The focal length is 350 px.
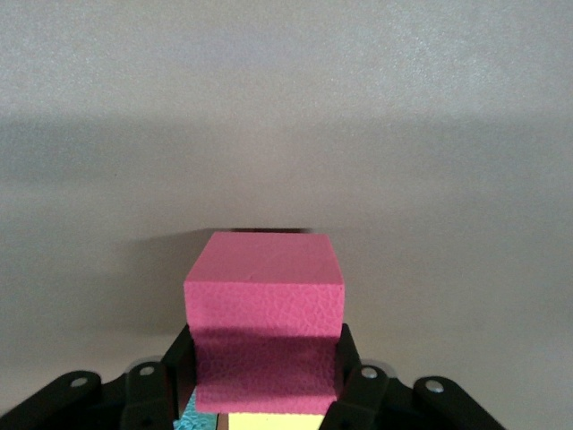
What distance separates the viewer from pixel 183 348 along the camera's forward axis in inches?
5.21

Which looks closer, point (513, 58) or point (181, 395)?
point (181, 395)

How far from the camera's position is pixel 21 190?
0.17m

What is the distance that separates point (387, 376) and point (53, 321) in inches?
7.49

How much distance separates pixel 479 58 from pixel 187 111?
15.1 cm

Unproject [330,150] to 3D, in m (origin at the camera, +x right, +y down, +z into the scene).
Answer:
(0.022, -0.037, 0.184)

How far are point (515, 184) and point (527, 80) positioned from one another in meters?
0.06

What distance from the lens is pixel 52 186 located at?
0.18m

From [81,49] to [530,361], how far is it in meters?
0.34

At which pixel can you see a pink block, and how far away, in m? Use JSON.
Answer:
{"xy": [265, 269], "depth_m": 0.141}

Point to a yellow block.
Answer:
(273, 421)

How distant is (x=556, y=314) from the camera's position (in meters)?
0.24

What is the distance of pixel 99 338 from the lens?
20.6 centimetres

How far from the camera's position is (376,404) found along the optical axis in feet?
0.31

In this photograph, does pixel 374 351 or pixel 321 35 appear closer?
pixel 321 35

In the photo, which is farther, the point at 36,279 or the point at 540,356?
the point at 540,356

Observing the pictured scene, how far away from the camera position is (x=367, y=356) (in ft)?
0.76

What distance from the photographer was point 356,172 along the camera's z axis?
0.19 metres

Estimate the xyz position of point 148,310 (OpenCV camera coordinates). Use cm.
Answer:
(-8.3, 5.4, 20.4)
